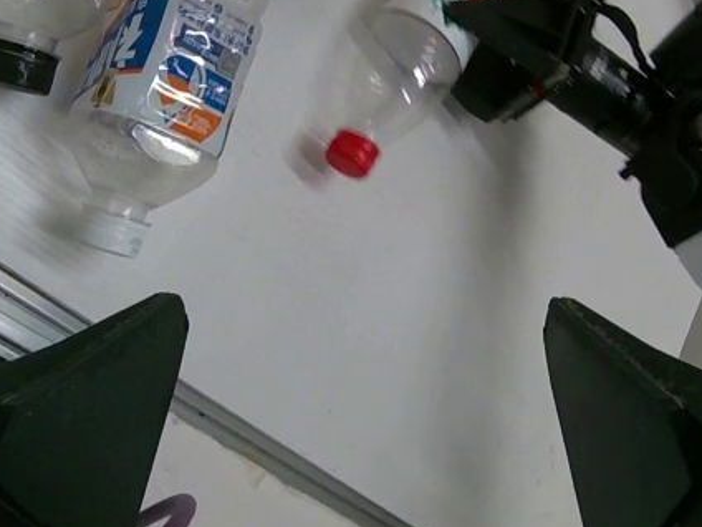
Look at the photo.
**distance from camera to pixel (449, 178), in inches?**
I'd estimate 20 in.

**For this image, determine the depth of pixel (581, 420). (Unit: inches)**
I'd say 5 in.

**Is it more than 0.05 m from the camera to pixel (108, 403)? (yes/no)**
yes

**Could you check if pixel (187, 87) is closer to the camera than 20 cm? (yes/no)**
no

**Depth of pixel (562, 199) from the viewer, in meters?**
About 0.63 m from the camera.

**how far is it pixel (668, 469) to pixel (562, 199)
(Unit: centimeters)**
About 58 cm.

